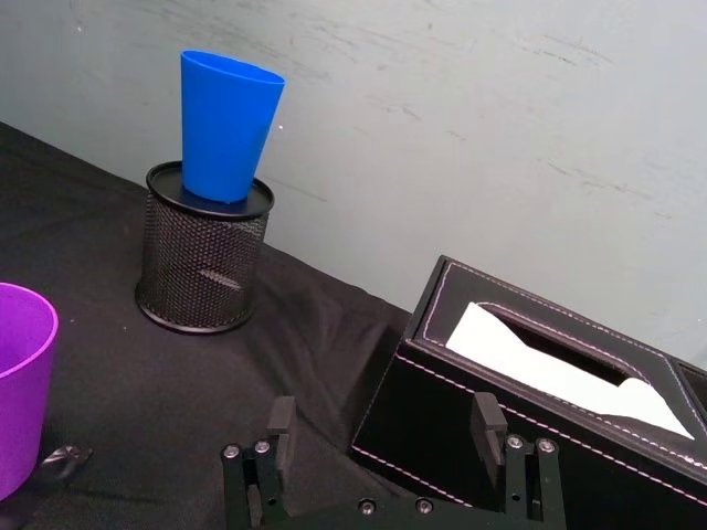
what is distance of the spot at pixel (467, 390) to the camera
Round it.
~8 inches
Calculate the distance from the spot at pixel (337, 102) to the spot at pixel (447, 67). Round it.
~7 inches
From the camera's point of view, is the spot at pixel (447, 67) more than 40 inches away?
no
